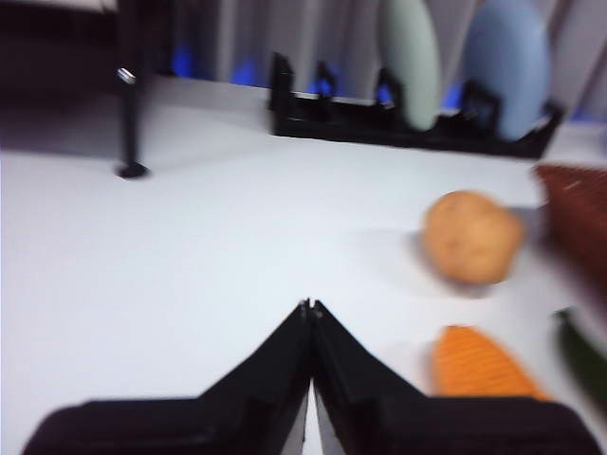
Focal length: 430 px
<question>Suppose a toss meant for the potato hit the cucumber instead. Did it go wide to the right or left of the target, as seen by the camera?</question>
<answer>right</answer>
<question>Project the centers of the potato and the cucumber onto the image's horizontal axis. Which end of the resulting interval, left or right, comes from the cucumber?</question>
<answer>right</answer>
